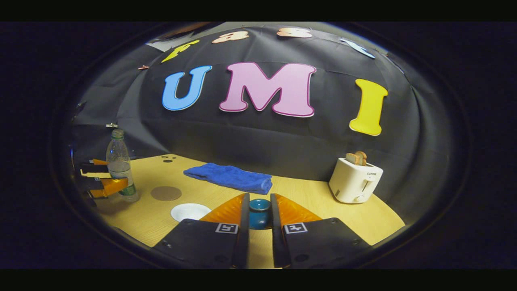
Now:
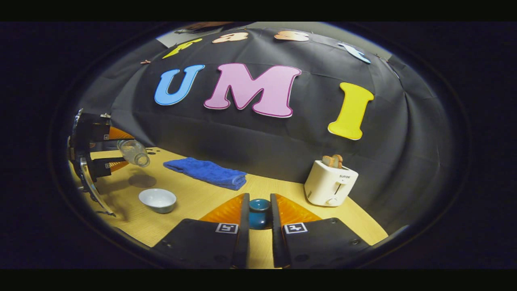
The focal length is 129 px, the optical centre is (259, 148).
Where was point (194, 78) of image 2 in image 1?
[203, 80]
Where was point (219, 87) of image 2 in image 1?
[233, 88]
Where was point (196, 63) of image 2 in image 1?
[201, 64]
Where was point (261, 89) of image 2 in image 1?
[279, 89]
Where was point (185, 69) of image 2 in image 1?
[191, 71]
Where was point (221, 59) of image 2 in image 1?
[228, 59]
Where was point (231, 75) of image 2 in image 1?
[244, 75]
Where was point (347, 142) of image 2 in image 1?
[367, 138]
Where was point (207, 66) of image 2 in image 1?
[215, 67]
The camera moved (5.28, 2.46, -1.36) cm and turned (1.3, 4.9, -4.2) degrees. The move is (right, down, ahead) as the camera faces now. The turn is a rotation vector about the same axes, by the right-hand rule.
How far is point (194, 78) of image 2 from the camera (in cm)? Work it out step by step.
Same point in image 1: (203, 80)
Lens distortion: too large to triangulate
Depth by eye ≈ 54.7 cm
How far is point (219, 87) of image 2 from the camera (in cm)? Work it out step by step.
Same point in image 1: (233, 88)
Lens distortion: too large to triangulate
Depth by eye ≈ 53.3 cm
